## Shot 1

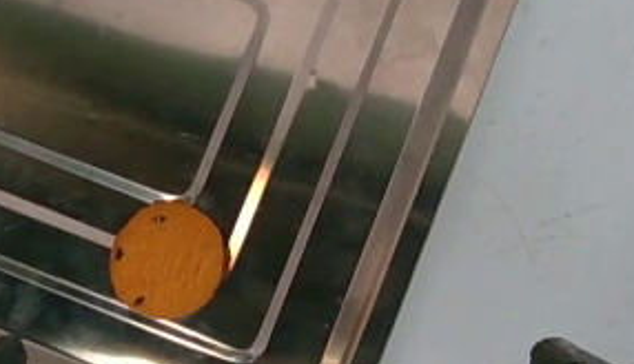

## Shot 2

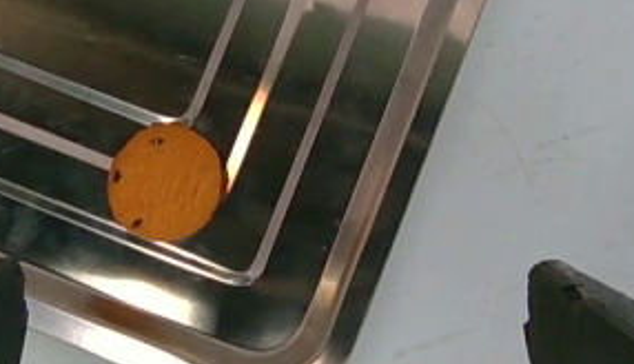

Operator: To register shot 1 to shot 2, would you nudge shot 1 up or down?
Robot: Up.
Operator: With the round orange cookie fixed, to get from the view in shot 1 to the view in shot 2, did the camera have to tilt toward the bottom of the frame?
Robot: Yes.
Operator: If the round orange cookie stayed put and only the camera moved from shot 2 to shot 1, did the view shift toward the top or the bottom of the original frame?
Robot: The top.
